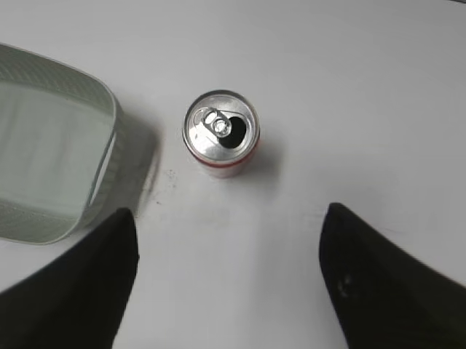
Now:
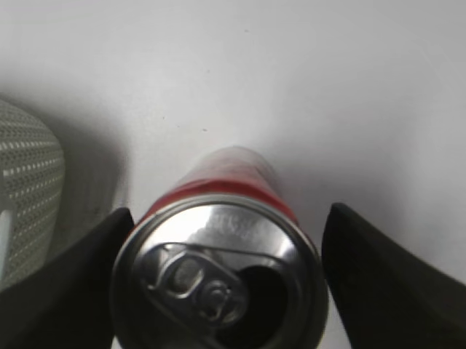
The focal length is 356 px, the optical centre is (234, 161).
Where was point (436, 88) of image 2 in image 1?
[339, 91]
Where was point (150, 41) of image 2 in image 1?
[178, 65]
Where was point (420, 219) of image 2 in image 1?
[336, 167]
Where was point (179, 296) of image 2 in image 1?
[206, 123]
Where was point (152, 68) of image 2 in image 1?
[178, 79]
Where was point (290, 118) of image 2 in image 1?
[257, 107]
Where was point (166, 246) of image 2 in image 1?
[202, 107]
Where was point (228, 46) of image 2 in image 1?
[222, 68]
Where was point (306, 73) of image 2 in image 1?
[266, 82]
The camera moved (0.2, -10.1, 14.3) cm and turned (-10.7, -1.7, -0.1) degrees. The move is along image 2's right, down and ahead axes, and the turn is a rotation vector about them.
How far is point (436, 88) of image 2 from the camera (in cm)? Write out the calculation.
Same point in image 1: (339, 91)
Lens distortion: small
Corrected for the turn = (339, 91) rotated by (10.7, 1.7, 0.1) degrees = (357, 18)
Shift in x = 357 − 436 = -79 px
Pixels from centre = 357 − 234 = 123 px
Depth = (focal length × move right − pixels from centre × move ahead) ÷ shift = (356 × 0.2 − 123 × 14.3) ÷ (-79) = (71.2 − 1758.9) ÷ (-79) = -1687.7 ÷ (-79) = 21.4 cm
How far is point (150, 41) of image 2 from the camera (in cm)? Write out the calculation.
Same point in image 1: (178, 65)
Lens distortion: small
Corrected for the turn = (178, 65) rotated by (10.7, 1.7, 0.1) degrees = (185, -11)
Shift in y = -11 − 41 = -52 px
Pixels from centre = -11 − 161 = -172 px
Depth = (focal length × move down − pixels from centre × move ahead) ÷ shift = (356 × (-10.1) − (-172) × 14.3) ÷ (-52) = (-3595.6 − (-2459.6)) ÷ (-52) = -1136 ÷ (-52) = 21.8 cm
